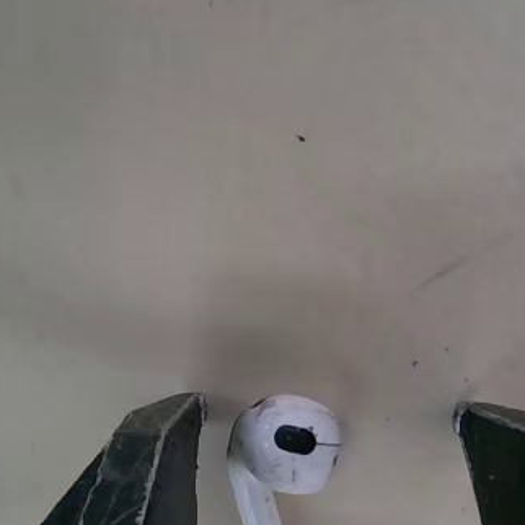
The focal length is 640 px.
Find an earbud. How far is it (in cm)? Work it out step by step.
Pixel: (284, 442)
Edges: (228, 453), (308, 493)
Apparent size = √((308 - 228)² + (493 - 453)²) = 89 px
Actual size ≈ 1.4 cm
Distance from the camera = focal length × actual size / apparent size = 640 × 1.4 / 89 = 10.1 cm
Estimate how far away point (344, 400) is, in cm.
9.9
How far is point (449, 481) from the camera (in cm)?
10.2
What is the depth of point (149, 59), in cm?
8.4
